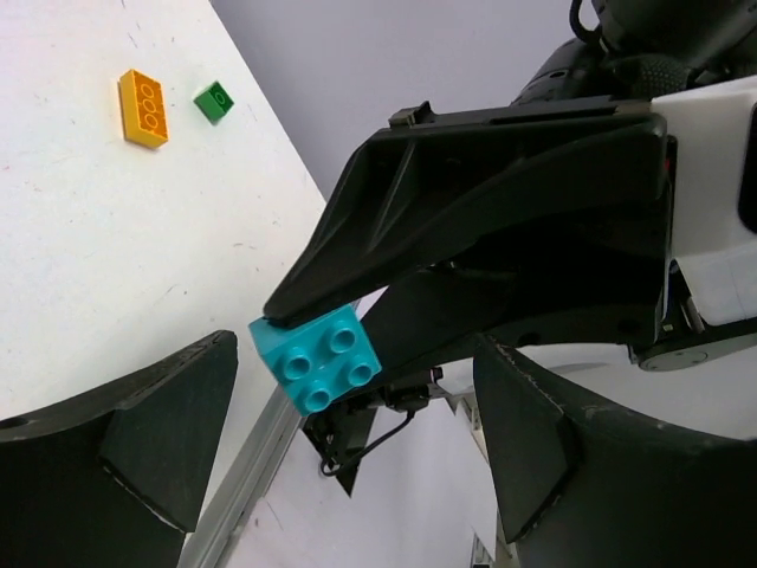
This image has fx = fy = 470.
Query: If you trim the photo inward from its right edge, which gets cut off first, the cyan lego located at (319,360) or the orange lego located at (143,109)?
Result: The cyan lego
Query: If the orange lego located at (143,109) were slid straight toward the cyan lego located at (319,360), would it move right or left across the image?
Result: Right
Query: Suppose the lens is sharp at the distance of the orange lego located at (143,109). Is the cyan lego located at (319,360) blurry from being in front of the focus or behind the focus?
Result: In front of the focus
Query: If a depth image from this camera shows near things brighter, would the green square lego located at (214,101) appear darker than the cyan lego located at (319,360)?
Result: Yes
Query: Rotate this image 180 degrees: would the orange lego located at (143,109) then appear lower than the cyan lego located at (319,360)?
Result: Yes
